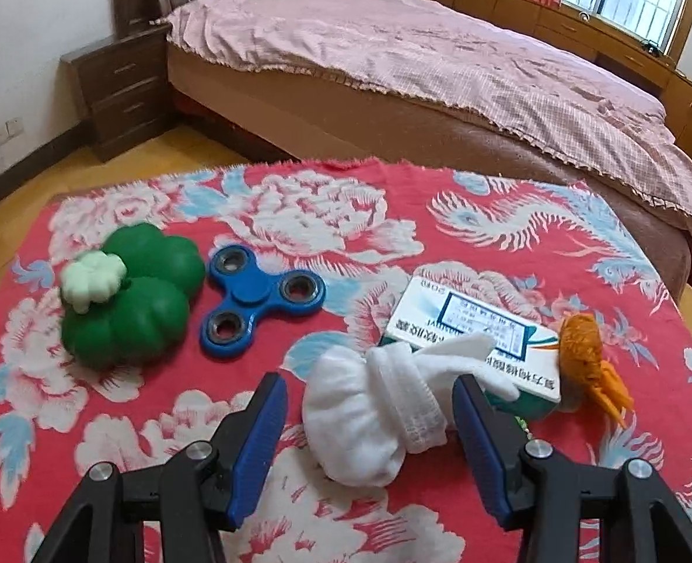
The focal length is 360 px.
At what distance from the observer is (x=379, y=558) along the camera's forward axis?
0.114 metres

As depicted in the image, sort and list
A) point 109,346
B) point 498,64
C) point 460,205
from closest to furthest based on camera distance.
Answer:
1. point 109,346
2. point 460,205
3. point 498,64

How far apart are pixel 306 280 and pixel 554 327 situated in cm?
15.3

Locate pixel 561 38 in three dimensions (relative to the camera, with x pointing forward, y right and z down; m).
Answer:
(1.928, 1.617, -1.910)

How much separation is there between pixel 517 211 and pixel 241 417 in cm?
26.6

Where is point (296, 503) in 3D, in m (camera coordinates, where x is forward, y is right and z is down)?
(0.128, -0.022, 0.092)

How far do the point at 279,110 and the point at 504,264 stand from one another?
0.917m

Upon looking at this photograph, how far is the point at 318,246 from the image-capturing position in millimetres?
225

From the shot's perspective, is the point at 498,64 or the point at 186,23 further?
the point at 186,23

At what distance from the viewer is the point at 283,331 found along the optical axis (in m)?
0.183

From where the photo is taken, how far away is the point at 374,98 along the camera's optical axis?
73.2cm

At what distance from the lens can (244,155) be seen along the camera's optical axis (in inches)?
47.92

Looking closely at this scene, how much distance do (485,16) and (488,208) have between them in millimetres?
3080

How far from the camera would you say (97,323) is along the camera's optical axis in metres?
0.146

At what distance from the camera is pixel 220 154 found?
1.275 m

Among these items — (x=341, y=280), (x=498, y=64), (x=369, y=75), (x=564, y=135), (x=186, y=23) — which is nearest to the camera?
(x=341, y=280)

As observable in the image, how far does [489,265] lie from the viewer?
8.87 inches

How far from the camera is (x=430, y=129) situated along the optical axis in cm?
68.8

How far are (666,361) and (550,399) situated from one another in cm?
14.8

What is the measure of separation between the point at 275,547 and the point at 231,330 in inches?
4.22

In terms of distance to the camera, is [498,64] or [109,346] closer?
[109,346]

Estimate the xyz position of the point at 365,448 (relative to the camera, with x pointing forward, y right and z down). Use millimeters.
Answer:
(121, 6, 61)

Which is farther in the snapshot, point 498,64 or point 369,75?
point 498,64
